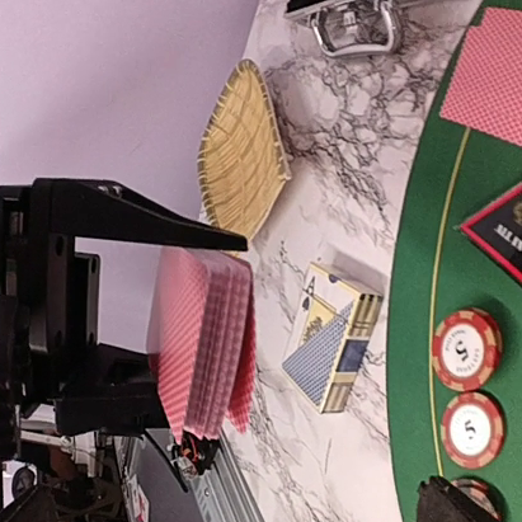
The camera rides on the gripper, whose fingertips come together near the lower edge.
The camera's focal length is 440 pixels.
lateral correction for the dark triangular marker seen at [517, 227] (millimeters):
right by 132
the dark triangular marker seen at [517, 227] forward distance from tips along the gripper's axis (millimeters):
107
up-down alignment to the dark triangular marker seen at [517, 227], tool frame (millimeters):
up by 38
